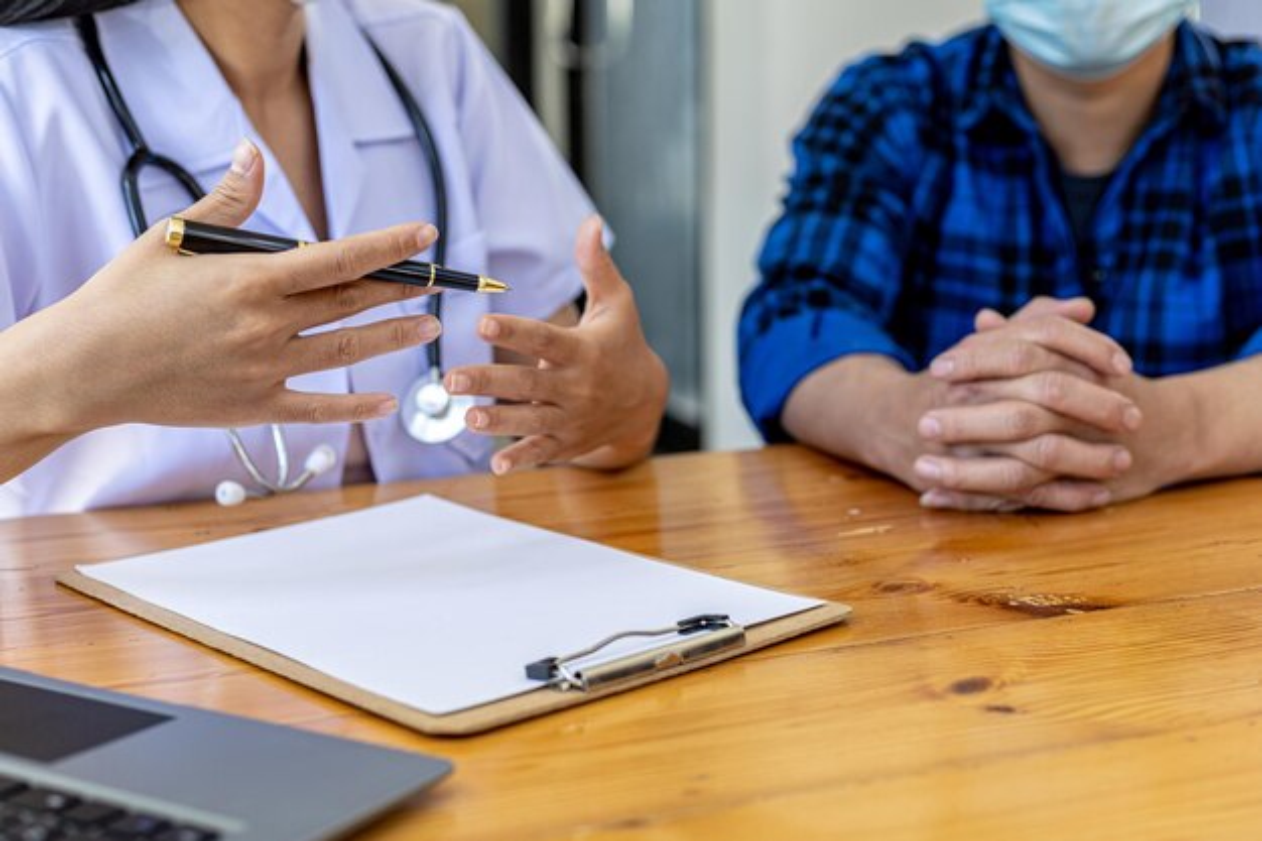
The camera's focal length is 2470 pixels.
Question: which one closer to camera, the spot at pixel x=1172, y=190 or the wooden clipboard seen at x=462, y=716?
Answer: The wooden clipboard seen at x=462, y=716.

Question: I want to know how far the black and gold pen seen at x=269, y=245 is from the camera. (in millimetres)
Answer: 1116 millimetres.

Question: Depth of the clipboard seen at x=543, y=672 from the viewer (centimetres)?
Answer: 101.2 centimetres.

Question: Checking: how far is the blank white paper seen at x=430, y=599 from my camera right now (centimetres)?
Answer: 112.5 centimetres.

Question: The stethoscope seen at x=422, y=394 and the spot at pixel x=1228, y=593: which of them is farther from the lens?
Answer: The stethoscope seen at x=422, y=394.

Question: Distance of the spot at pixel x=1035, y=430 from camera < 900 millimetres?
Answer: No.

